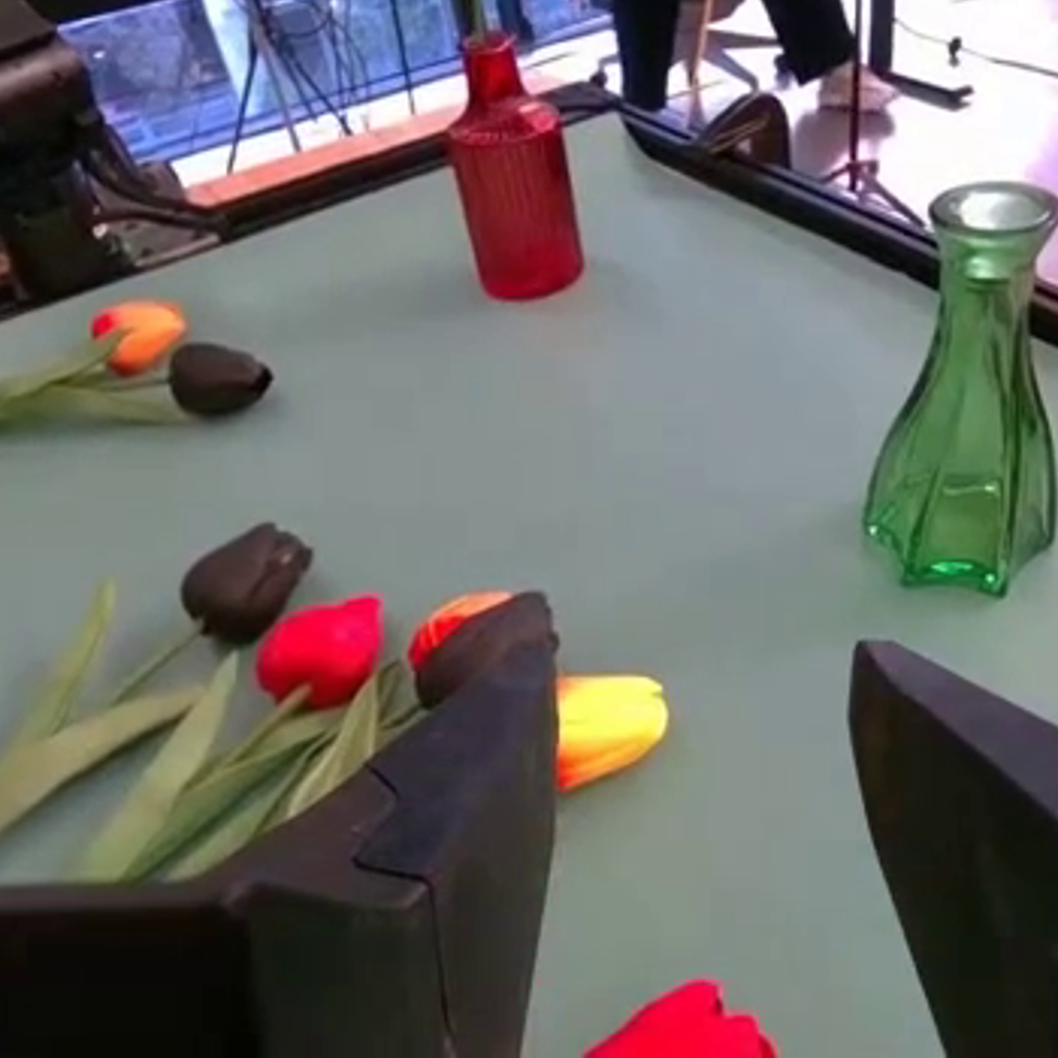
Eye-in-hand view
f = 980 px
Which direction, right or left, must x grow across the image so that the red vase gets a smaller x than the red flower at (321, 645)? Left
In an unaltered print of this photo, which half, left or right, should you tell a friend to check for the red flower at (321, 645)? Left
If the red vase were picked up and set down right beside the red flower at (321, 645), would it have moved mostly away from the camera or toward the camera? Toward the camera
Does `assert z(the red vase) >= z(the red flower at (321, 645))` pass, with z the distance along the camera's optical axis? Yes
